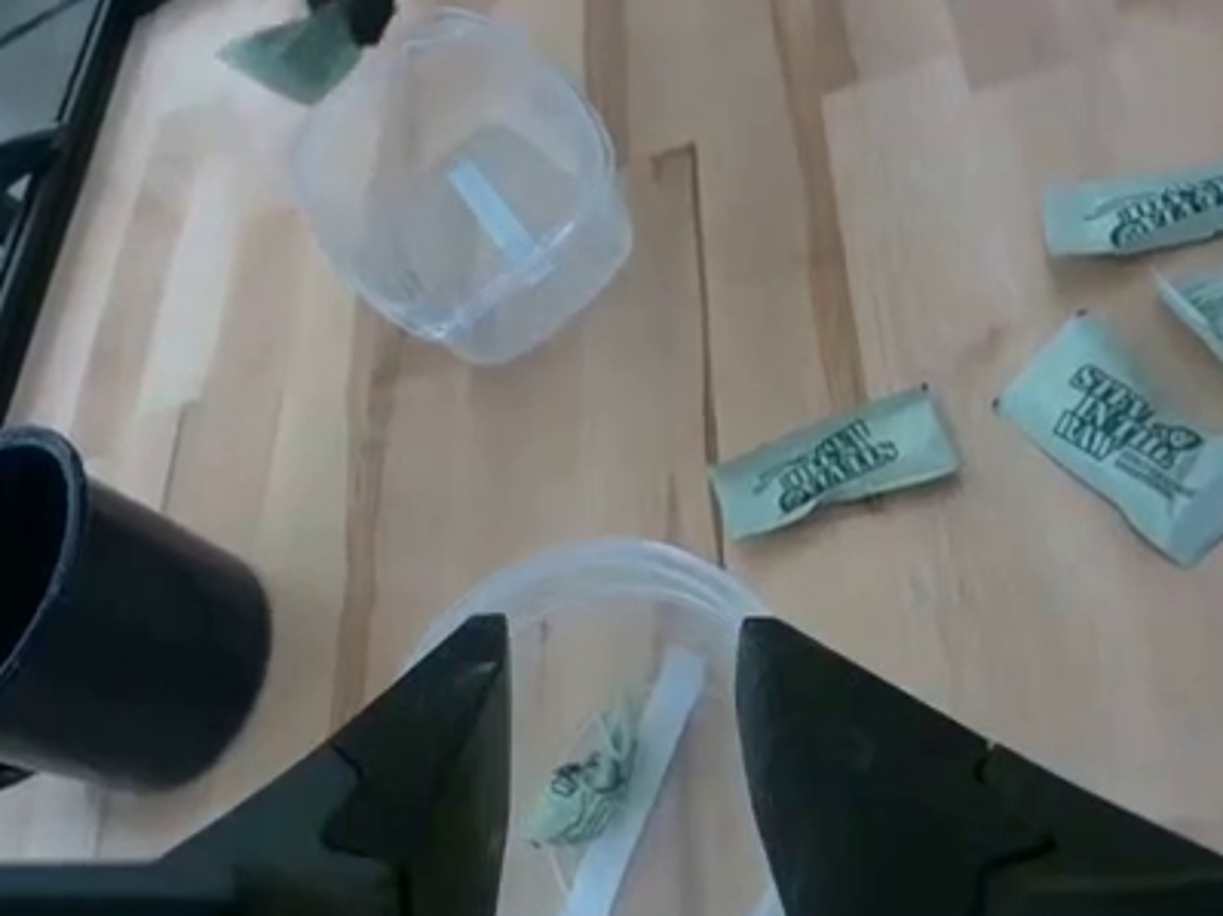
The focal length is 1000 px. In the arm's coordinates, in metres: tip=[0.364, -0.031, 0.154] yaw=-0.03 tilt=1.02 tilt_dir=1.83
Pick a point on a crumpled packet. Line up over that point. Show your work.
Crumpled packet: pixel (605, 770)
Where the gripper would land: (866, 912)
Offset right in the image: about -0.055 m
Offset up in the image: about 0.036 m
Image right, in the arm's axes = (cos(yaw), sin(yaw)) = (cos(-0.03), sin(-0.03)) = (1.000, -0.030)
Image up, in the arm's axes = (-sin(yaw), cos(yaw)) = (0.030, 1.000)
Move = offset right * image right + offset up * image up = -0.055 * (1.000, -0.030) + 0.036 * (0.030, 1.000) = (-0.054, 0.038) m
Target = tip + move = (0.364, -0.031) + (-0.054, 0.038) = (0.310, 0.007) m
Distance to move = sqrt((-0.054)^2 + 0.038^2) = 0.066 m
Lined up before the move (within 0.02 m)? 0.066 >= 0.02, so no
